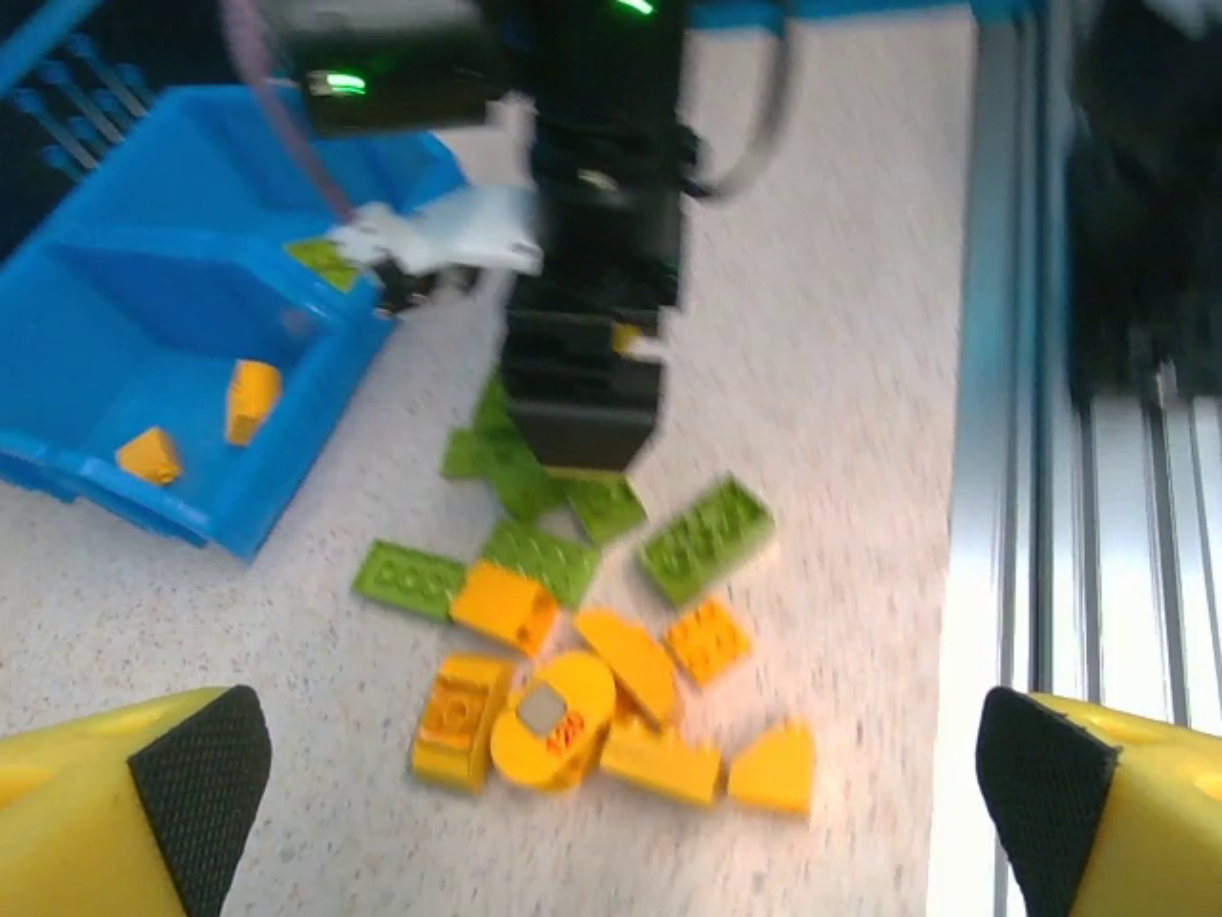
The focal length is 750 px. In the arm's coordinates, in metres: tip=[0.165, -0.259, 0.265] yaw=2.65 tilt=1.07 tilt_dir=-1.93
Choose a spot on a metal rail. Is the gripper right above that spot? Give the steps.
Metal rail: at (1083, 583)
Where the gripper would land: (773, 879)
Offset right in the image ≈ 0.149 m
Offset up in the image ≈ 0.112 m
Image right, in the arm's axes = (cos(yaw), sin(yaw)) = (cos(2.65), sin(2.65)) = (-0.882, 0.472)
Image up, in the arm's axes = (-sin(yaw), cos(yaw)) = (-0.472, -0.882)
Move = offset right × image right + offset up × image up = 0.149 × (-0.882, 0.472) + 0.112 × (-0.472, -0.882) = (-0.184, -0.028) m
New position = tip + move = (0.165, -0.259) + (-0.184, -0.028) = (-0.019, -0.287) m
Length of the move = √((-0.184)² + (-0.028)²) = 0.186 m
Lined up (within 0.02 m)? 0.186 ≥ 0.02, so no
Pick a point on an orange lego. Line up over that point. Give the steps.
Orange lego: at (503, 602)
Where the gripper would land: (773, 879)
Offset right in the image ≈ -0.112 m
Offset up in the image ≈ 0.116 m
Image right, in the arm's axes = (cos(yaw), sin(yaw)) = (cos(2.65), sin(2.65)) = (-0.882, 0.472)
Image up, in the arm's axes = (-sin(yaw), cos(yaw)) = (-0.472, -0.882)
Move = offset right × image right + offset up × image up = -0.112 × (-0.882, 0.472) + 0.116 × (-0.472, -0.882) = (0.044, -0.155) m
New position = tip + move = (0.165, -0.259) + (0.044, -0.155) = (0.209, -0.414) m
Length of the move = √(0.044² + (-0.155)²) = 0.161 m
Lined up before moving (within 0.02 m)? 0.161 ≥ 0.02, so no
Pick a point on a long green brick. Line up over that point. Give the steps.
Long green brick: at (554, 562)
Where the gripper would land: (773, 879)
Offset right in the image ≈ -0.095 m
Offset up in the image ≈ 0.145 m
Image right, in the arm's axes = (cos(yaw), sin(yaw)) = (cos(2.65), sin(2.65)) = (-0.882, 0.472)
Image up, in the arm's axes = (-sin(yaw), cos(yaw)) = (-0.472, -0.882)
Move = offset right × image right + offset up × image up = -0.095 × (-0.882, 0.472) + 0.145 × (-0.472, -0.882) = (0.015, -0.173) m
New position = tip + move = (0.165, -0.259) + (0.015, -0.173) = (0.180, -0.432) m
Length of the move = √(0.015² + (-0.173)²) = 0.174 m
Lined up before moving (within 0.02 m)? 0.174 ≥ 0.02, so no
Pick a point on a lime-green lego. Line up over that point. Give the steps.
Lime-green lego: at (728, 524)
Where the gripper would land: (773, 879)
Offset right in the image ≈ -0.003 m
Offset up in the image ≈ 0.148 m
Image right, in the arm's axes = (cos(yaw), sin(yaw)) = (cos(2.65), sin(2.65)) = (-0.882, 0.472)
Image up, in the arm's axes = (-sin(yaw), cos(yaw)) = (-0.472, -0.882)
Move = offset right × image right + offset up × image up = -0.003 × (-0.882, 0.472) + 0.148 × (-0.472, -0.882) = (-0.067, -0.132) m
New position = tip + move = (0.165, -0.259) + (-0.067, -0.132) = (0.098, -0.391) m
Length of the move = √((-0.067)² + (-0.132)²) = 0.148 m
Lined up before moving (within 0.02 m)? 0.148 ≥ 0.02, so no
